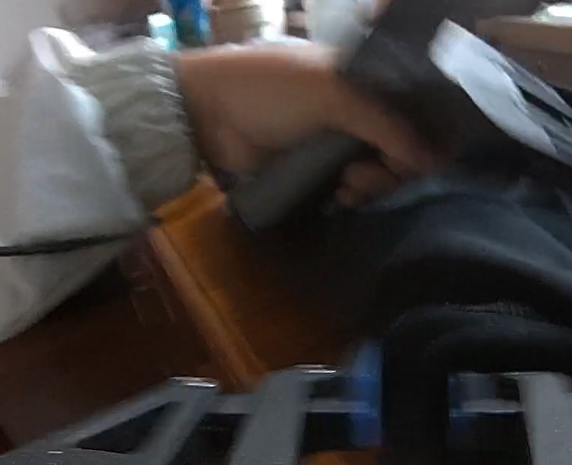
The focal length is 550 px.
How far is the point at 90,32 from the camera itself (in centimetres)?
137.2

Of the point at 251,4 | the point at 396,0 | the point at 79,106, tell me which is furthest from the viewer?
the point at 251,4

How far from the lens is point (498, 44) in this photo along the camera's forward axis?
542mm

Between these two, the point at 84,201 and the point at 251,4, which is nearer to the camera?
the point at 84,201

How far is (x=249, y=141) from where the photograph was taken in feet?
0.96

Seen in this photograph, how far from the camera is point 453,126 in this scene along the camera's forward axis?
0.23 meters

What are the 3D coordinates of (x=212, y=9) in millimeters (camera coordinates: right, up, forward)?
(-131, 351, 836)

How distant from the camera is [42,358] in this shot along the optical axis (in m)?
1.48

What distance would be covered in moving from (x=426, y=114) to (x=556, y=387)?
175mm

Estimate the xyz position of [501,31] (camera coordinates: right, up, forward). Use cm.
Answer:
(22.0, 21.5, 52.4)

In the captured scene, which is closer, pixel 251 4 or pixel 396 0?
pixel 396 0

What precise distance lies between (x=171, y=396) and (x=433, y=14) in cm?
18.5

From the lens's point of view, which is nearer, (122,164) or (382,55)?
(382,55)

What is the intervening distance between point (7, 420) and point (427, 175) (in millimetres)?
1369

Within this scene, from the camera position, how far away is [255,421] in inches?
3.17

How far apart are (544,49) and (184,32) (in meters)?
0.77

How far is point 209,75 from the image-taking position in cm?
28.2

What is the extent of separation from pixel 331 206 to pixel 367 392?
210 millimetres

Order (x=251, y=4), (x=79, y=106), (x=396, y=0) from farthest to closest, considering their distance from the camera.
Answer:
(x=251, y=4) > (x=79, y=106) > (x=396, y=0)

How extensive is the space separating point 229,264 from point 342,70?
7.34 inches

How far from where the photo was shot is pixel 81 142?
27.8 centimetres

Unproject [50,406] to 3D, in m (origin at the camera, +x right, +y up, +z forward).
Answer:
(-0.628, -0.439, 1.291)

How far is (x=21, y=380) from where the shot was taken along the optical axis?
1.39 metres
